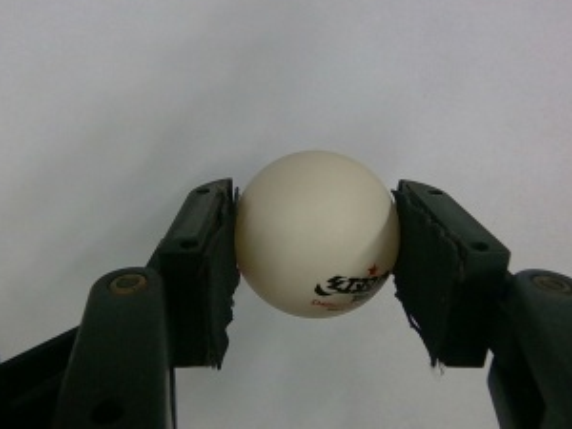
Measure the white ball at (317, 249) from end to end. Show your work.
True size ≈ 3.4 cm
Edge pixels: (317, 151), (317, 317)
Size in the image = 317 − 151 = 166 px
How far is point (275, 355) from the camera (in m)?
0.172
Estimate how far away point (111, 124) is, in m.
0.184
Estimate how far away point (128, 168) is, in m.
0.181
